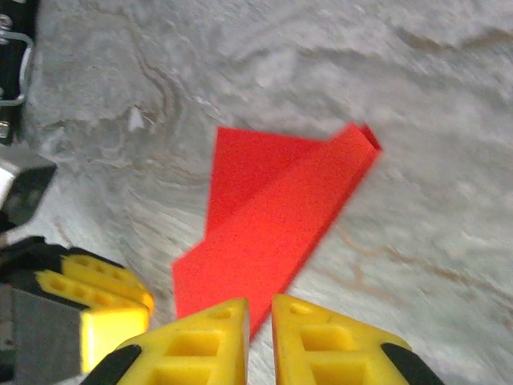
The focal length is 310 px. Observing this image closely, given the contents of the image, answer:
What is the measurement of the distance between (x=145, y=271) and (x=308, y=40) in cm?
19.1

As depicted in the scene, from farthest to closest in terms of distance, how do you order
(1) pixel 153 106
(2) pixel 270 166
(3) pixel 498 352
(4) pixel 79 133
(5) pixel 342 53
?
(4) pixel 79 133
(1) pixel 153 106
(2) pixel 270 166
(5) pixel 342 53
(3) pixel 498 352

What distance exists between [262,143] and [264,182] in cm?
1.8

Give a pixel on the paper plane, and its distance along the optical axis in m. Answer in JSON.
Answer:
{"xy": [272, 217], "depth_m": 0.147}

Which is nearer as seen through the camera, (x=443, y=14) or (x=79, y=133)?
(x=443, y=14)

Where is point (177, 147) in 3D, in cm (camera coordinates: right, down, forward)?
(-5.1, -2.9, 19.9)

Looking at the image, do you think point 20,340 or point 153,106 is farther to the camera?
point 153,106

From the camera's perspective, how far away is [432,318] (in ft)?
0.342

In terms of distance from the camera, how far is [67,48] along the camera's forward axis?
0.326 meters

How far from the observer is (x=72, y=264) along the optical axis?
193mm

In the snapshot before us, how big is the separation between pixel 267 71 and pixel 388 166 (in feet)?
0.239

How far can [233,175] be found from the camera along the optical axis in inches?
6.50

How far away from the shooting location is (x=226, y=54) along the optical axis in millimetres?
166

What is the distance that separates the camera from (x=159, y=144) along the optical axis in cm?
21.3

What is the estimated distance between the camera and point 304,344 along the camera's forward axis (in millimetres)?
68

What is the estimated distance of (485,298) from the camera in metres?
0.094

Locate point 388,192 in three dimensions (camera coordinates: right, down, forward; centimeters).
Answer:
(4.7, 0.0, 11.2)

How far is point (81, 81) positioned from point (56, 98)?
0.254 feet
